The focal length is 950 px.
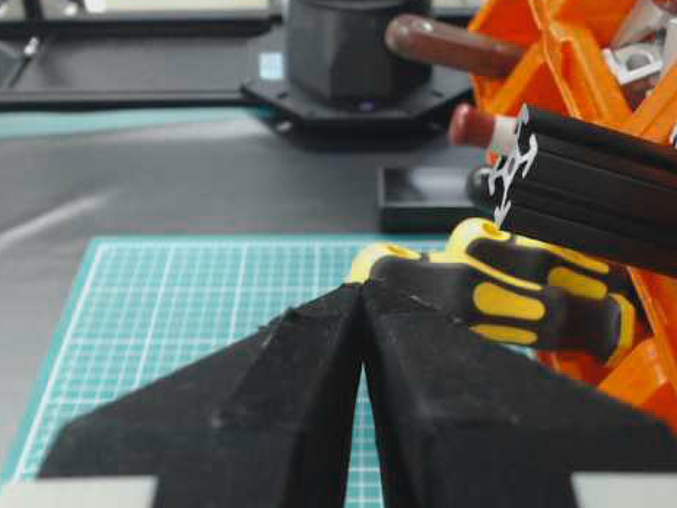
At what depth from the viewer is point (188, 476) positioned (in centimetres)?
7.7

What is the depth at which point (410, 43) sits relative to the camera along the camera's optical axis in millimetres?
484

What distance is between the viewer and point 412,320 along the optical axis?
126 millimetres

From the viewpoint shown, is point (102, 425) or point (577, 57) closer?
point (102, 425)

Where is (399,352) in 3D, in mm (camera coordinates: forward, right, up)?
(112, 7, -12)

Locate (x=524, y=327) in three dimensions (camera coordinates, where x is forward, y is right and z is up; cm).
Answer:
(31.6, 6.2, -2.5)

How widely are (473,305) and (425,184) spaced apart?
35.7 cm

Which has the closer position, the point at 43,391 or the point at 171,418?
the point at 171,418

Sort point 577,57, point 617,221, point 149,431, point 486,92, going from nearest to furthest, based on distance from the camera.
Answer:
point 149,431 → point 617,221 → point 577,57 → point 486,92

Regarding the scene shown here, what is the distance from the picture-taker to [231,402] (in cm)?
9.2

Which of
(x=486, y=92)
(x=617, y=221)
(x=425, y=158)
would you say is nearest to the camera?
(x=617, y=221)

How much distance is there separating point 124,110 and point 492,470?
0.712m

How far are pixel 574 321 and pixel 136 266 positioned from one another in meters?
0.351

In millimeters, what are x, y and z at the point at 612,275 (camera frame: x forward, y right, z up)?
(344, 99, -8)

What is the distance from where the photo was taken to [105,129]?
0.734 metres

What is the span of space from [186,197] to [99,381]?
0.178 meters

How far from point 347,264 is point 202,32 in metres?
0.357

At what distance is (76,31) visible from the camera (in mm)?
857

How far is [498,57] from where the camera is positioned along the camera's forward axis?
0.494 m

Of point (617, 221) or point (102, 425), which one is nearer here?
point (102, 425)

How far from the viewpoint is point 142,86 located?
2.591 ft

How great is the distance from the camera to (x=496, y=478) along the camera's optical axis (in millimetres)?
78

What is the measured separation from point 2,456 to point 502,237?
11.72 inches
